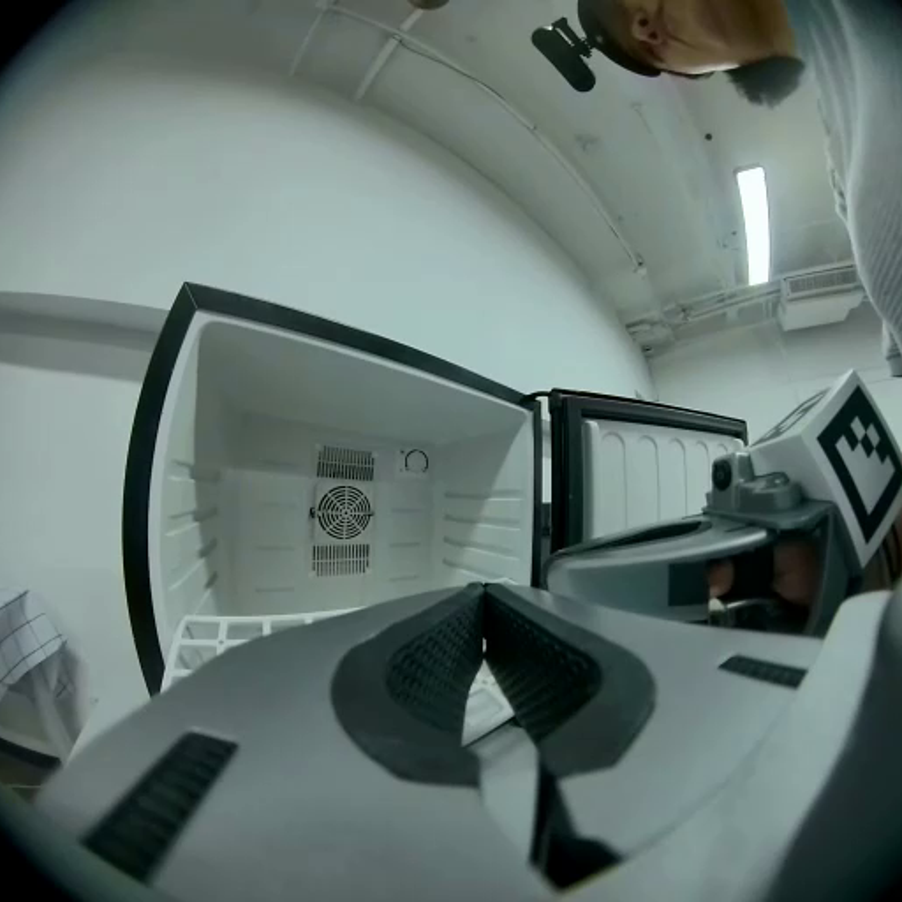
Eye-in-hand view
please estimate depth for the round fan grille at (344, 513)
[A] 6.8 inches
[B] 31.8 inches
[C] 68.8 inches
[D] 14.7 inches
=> D
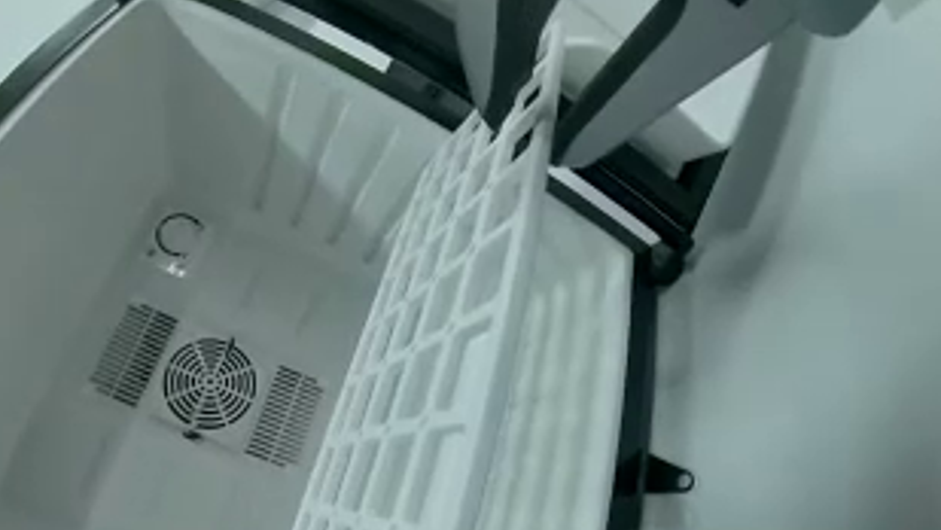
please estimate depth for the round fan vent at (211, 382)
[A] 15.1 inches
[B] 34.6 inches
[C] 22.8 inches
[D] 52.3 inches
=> A
